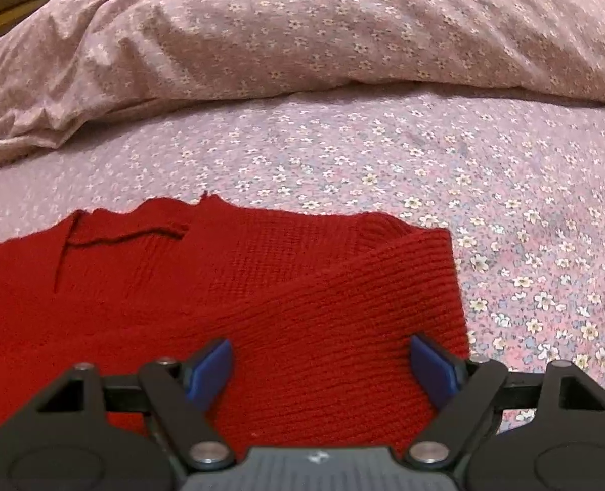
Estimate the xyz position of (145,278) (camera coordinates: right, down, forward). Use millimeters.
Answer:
(-99, 20, 223)

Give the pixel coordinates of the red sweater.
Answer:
(214,296)

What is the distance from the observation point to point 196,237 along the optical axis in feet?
0.793

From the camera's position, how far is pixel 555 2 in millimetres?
299

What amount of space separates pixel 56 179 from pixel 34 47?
23.8cm

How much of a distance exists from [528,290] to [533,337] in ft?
0.103

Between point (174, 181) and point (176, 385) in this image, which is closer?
point (176, 385)

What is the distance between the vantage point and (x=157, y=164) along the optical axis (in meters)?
0.345

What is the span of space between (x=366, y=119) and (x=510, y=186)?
14.9 centimetres

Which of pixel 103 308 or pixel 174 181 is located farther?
pixel 174 181

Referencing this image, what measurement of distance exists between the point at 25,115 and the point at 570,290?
0.661 metres

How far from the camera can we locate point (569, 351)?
0.146 m

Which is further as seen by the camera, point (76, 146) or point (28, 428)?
point (76, 146)

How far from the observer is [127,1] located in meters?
0.373

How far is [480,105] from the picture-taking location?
33.6 cm

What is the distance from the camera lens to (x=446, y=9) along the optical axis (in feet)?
1.039

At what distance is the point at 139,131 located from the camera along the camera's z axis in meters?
0.412

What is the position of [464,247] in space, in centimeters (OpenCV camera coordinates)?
(9.7, 0.1, 21.1)
